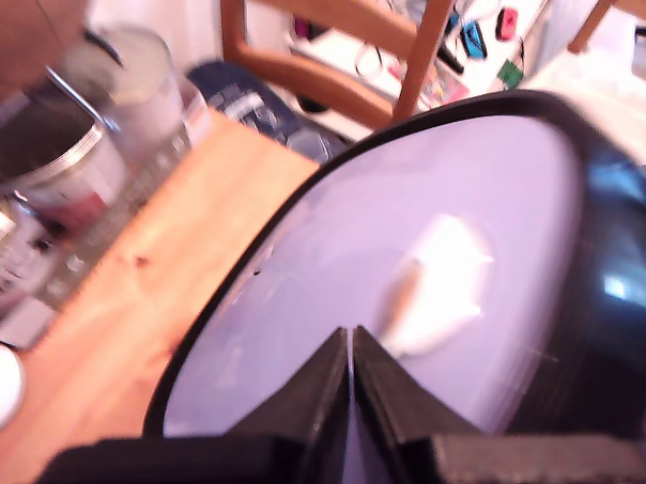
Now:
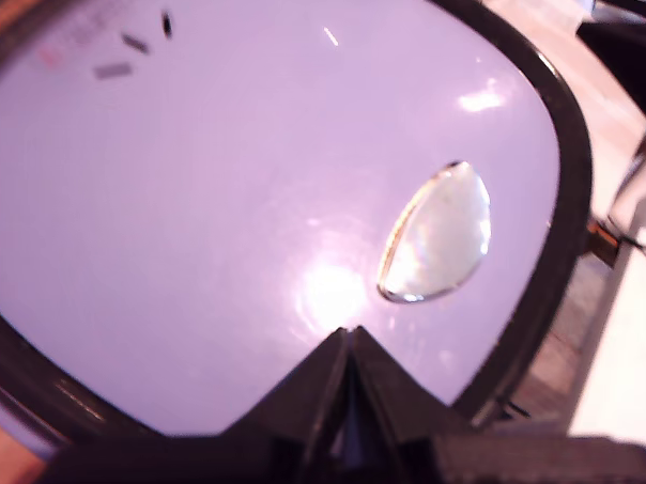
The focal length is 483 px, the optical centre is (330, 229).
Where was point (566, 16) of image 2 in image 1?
[610, 81]
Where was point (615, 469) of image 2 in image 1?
on the gripper
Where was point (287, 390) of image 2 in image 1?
on the gripper
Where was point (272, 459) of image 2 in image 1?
on the gripper
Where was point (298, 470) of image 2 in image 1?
on the gripper
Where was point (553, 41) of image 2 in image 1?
[600, 108]
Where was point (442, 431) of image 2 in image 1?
on the gripper
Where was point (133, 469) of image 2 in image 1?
on the gripper
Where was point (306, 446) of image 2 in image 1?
on the gripper
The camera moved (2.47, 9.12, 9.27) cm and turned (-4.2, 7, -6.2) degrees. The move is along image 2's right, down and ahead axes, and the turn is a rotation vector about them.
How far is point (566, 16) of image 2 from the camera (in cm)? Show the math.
Same point in image 1: (610, 81)
Lens distortion: small
With the camera's turn undone = (610, 81) rotated by (4.2, -7, 6.2) degrees = (557, 79)
Disparity in y = 79 - 16 = 63 px
Pixels from centre = 79 - 229 = -150 px
Depth = (focal length * move down - pixels from centre * move ahead) / disparity = (483 * 9.12 - (-150) * 9.27) / 63 = (4404.96 - (-1390.5)) / 63 = 5795.46 / 63 = 92.0 cm
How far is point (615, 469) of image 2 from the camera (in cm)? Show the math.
Same point in image 1: it moves with the camera, so can't triangulate
Estimated depth ~ 5.1 cm
